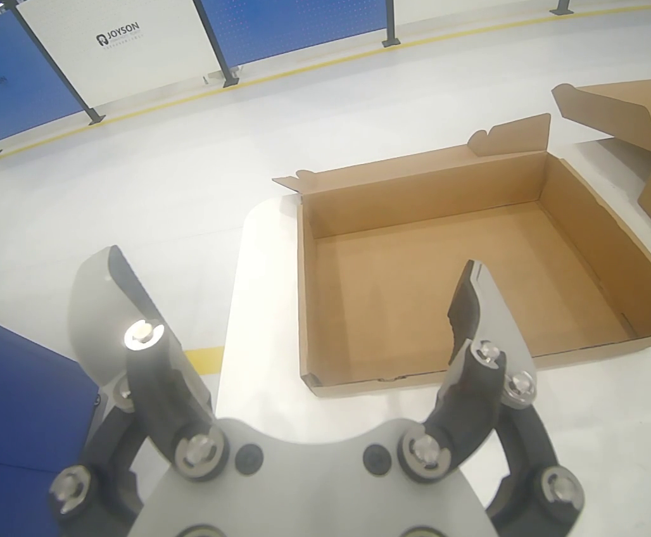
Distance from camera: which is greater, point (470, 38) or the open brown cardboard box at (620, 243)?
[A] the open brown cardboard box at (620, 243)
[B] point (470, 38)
[B] point (470, 38)
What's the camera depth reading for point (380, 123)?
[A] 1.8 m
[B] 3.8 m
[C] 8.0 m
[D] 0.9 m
[A] 1.8 m
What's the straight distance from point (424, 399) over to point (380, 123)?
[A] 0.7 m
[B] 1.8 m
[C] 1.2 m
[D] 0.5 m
[B] 1.8 m
